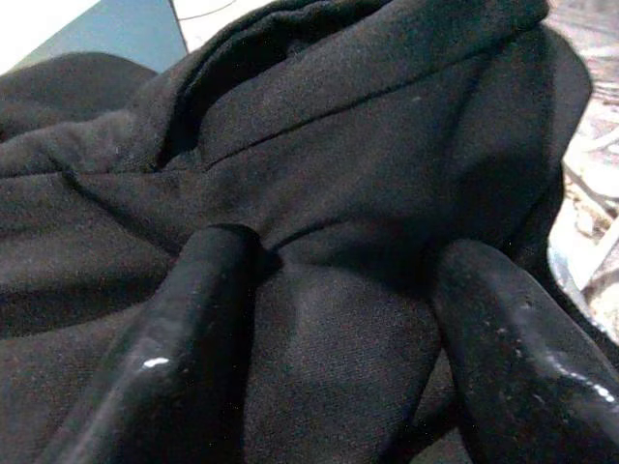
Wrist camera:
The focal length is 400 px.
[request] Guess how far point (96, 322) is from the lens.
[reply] 0.083 m
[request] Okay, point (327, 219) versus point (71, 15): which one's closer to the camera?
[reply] point (327, 219)
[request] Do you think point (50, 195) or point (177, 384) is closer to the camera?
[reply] point (177, 384)
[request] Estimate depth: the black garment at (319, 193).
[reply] 0.093 m
